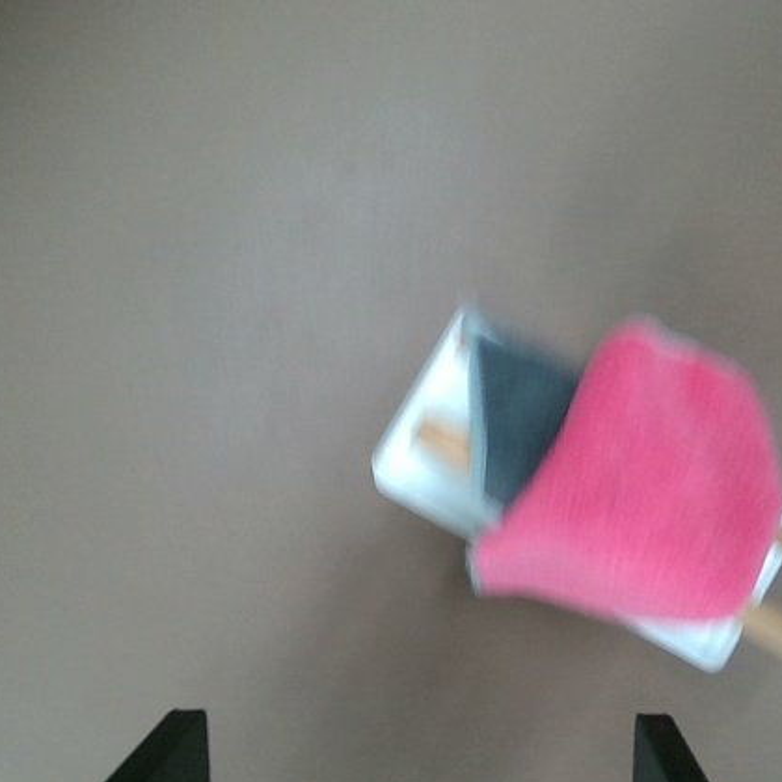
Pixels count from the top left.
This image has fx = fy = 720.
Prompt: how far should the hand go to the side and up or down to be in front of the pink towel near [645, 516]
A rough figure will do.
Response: 8 centimetres right / 3 centimetres up

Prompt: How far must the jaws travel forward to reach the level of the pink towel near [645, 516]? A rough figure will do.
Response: 11 centimetres

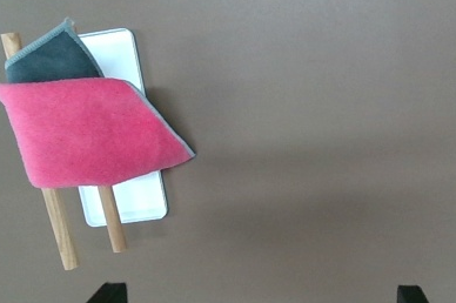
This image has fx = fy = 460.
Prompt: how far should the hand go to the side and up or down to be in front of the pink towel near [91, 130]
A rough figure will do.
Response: 19 centimetres left / 3 centimetres up

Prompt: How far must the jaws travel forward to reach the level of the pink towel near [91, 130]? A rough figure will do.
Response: 29 centimetres

